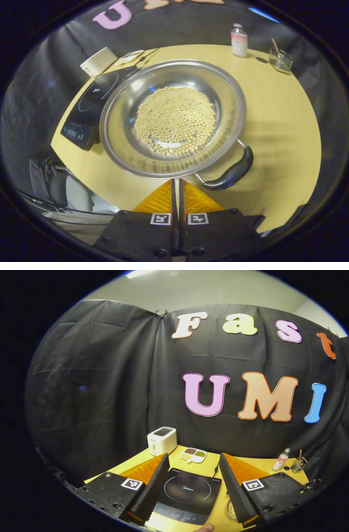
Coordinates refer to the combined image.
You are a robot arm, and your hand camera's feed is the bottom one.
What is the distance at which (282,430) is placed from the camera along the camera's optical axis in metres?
0.449

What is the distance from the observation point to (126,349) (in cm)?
77.6

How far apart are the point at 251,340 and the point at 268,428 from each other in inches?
24.88

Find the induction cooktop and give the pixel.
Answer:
[186,495]

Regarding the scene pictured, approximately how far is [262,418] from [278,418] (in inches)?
4.25

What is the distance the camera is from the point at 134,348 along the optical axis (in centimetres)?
81.8

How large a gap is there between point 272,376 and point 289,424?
1.165 feet

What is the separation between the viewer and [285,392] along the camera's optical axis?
1.375 ft

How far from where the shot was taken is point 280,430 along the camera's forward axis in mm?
458

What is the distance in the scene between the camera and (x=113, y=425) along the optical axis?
2.432 feet

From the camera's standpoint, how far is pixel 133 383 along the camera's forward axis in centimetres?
84.6

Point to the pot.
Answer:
[231, 508]

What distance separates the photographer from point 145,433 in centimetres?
91.3

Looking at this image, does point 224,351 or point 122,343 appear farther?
point 122,343

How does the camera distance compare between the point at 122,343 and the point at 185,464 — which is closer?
the point at 185,464

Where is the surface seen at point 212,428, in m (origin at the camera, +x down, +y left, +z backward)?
(0.197, -0.239, -0.688)

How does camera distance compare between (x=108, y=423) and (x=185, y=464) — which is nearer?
(x=185, y=464)

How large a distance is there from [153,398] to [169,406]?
0.549 ft

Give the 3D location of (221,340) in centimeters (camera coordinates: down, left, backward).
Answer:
(-44.7, -28.3, -61.7)
